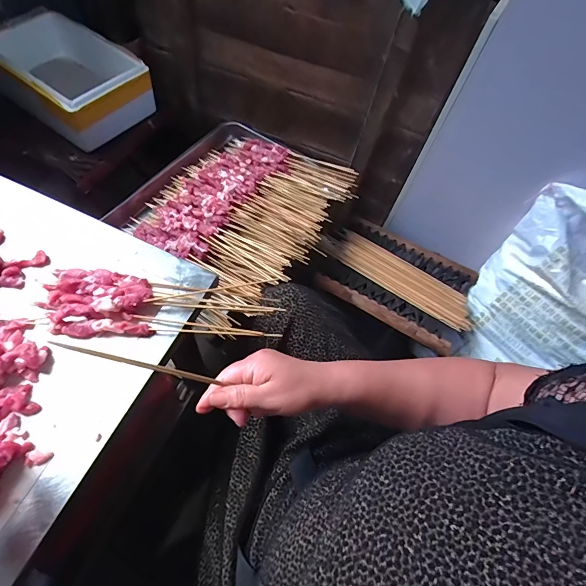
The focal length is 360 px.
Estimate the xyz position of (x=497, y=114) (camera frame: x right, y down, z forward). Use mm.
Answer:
(285, -251, 528)

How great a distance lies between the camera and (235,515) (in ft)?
1.387

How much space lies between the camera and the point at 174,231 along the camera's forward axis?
2.119ft

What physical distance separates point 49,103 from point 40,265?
1.725 ft

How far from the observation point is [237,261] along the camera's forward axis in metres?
0.646

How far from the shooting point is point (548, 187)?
0.680 meters

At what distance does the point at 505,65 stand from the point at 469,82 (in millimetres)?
74

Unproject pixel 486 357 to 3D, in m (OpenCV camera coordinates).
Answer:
(0.426, 0.143, 0.837)

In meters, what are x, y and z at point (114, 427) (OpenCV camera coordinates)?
(-0.186, 0.140, 0.365)

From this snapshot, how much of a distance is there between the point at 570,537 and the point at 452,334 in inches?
27.45

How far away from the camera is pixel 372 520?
0.259m

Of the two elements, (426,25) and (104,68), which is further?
(104,68)

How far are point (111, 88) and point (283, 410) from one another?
82.8 centimetres

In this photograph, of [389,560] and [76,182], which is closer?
[389,560]

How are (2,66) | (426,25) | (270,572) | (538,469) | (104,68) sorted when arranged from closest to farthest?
(538,469) < (270,572) < (426,25) < (2,66) < (104,68)

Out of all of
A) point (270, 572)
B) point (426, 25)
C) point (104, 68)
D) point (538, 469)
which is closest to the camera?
point (538, 469)

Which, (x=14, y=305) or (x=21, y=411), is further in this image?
(x=14, y=305)

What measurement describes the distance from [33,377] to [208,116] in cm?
84.6

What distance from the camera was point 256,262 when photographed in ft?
2.130

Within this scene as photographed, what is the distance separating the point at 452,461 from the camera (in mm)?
264

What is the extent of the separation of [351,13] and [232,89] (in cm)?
34.7

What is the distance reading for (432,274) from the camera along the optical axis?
837 mm

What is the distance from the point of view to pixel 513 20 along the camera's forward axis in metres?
0.301
